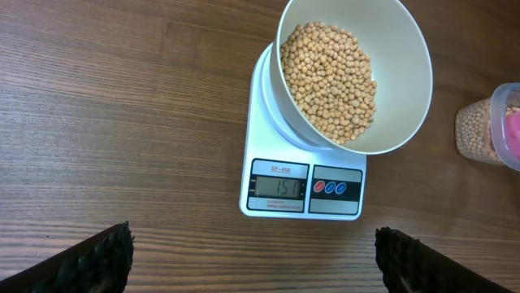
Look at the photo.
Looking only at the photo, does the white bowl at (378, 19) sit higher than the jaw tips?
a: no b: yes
b
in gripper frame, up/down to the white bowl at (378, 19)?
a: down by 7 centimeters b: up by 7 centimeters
b
